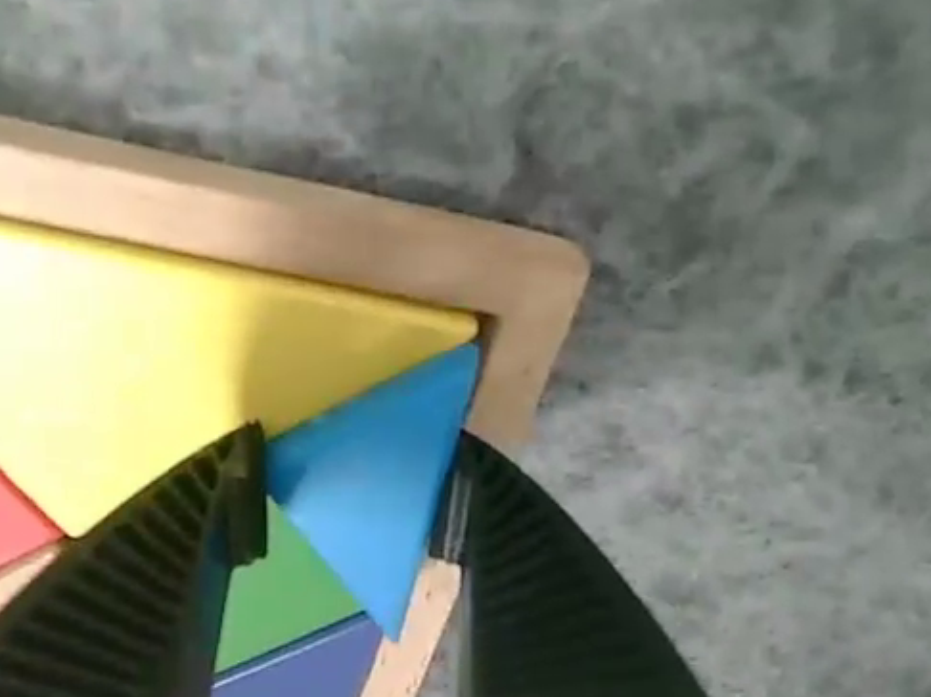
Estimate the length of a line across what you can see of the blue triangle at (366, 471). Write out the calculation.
Physical span ≈ 2.5 cm
Opposite edges: (269, 443), (440, 493)
Span in pixels = √((440 - 269)² + (493 - 443)²) = 178 px
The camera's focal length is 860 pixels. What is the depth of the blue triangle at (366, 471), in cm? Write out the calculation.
Depth = focal length · physical span / span in pixels = 860 · 2.5 / 178 = 12.1 cm
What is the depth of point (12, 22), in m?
0.11
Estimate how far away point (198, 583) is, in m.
0.10
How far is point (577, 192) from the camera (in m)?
0.12
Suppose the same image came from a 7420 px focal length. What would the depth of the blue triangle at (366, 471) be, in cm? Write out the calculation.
Depth = focal length · physical span / span in pixels = 7420 · 2.5 / 178 = 104.2 cm
